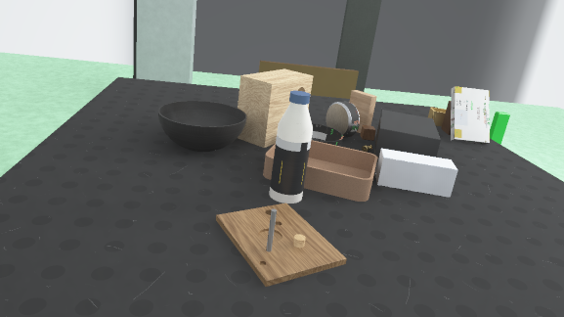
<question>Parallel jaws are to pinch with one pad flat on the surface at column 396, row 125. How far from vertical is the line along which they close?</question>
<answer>1°</answer>
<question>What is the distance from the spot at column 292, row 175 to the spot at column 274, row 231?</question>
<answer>10 cm</answer>
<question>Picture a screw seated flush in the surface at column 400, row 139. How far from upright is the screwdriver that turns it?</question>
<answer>90°</answer>
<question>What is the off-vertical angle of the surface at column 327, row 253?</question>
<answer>90°</answer>
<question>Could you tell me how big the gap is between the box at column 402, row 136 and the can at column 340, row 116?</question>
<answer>4 cm</answer>
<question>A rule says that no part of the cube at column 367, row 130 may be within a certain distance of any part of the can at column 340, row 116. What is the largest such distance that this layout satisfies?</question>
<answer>3 cm</answer>
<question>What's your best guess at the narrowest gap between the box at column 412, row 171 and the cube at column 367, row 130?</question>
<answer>21 cm</answer>
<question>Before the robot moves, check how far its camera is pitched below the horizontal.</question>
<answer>22°</answer>
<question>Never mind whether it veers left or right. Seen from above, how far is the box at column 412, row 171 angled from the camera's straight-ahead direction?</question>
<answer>85°</answer>
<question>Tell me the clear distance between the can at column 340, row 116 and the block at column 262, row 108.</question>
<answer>5 cm</answer>
